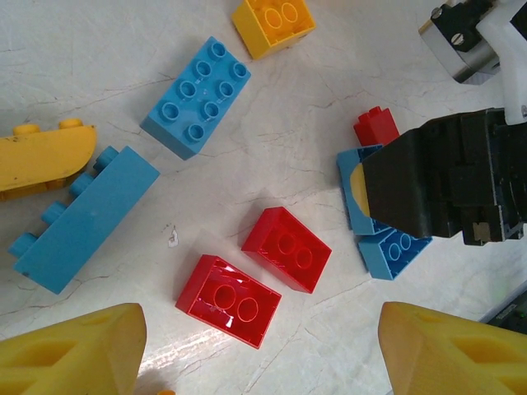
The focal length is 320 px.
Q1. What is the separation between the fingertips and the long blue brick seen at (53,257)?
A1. 3 inches

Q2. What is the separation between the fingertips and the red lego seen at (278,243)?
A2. 4 inches

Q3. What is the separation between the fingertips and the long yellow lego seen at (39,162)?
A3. 4 inches

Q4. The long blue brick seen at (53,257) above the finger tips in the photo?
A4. yes

